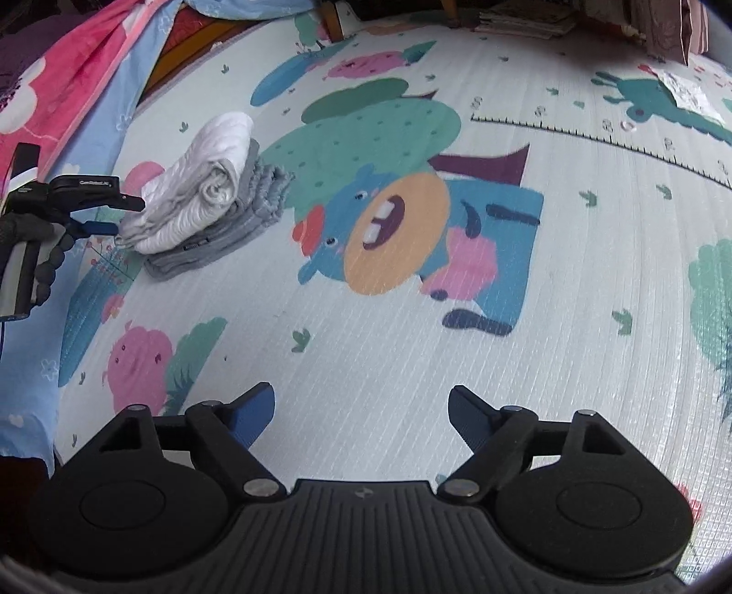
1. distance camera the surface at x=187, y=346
Roughly 376 millimetres.
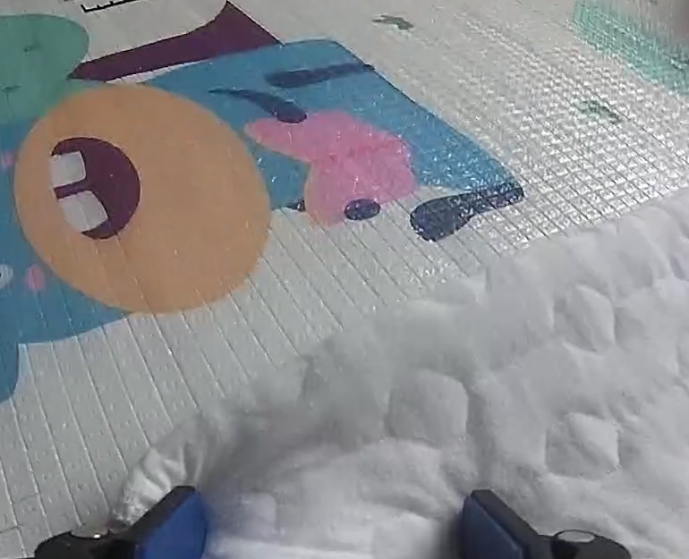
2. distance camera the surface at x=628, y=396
Roughly 164 millimetres.
